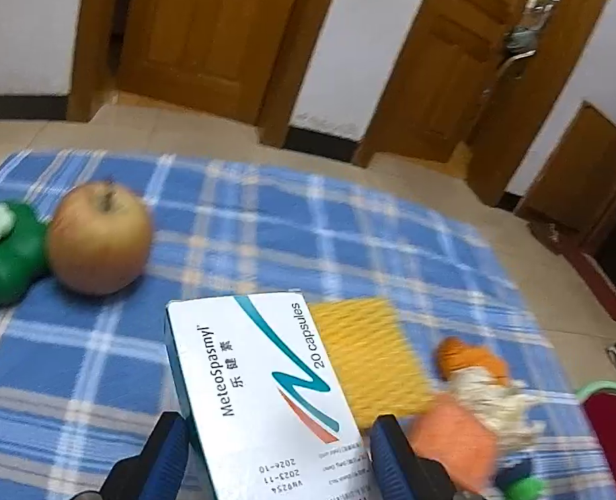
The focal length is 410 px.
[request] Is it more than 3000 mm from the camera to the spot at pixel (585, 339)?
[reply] No.
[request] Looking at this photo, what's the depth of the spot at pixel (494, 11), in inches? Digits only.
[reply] 74.7
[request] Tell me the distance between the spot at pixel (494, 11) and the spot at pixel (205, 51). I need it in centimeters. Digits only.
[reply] 159.0
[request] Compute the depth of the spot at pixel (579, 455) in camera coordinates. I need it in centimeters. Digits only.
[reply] 26.1
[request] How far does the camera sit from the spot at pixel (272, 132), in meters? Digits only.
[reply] 1.849
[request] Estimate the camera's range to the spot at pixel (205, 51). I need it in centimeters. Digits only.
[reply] 180.0
